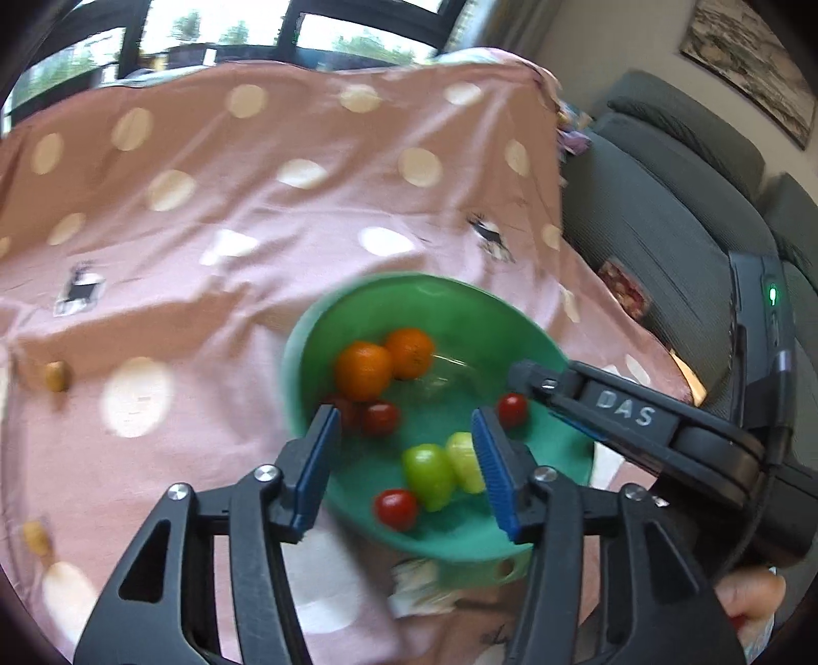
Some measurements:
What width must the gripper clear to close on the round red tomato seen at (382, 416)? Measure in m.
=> Approximately 0.027 m.
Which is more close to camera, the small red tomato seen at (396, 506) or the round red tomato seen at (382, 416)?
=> Pretty sure it's the small red tomato.
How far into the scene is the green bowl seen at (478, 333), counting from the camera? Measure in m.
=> Close to 0.266 m.
